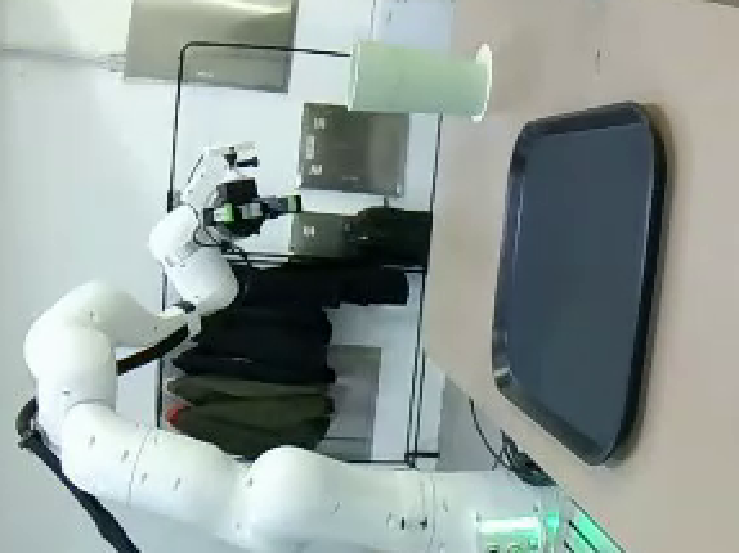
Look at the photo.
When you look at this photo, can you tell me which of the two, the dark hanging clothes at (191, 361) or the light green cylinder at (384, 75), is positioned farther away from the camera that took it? The dark hanging clothes
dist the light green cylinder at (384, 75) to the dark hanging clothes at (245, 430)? ~343.9 cm
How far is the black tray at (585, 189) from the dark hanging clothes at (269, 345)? ~357.3 cm
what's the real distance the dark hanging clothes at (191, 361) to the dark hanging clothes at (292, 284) ~58.8 cm
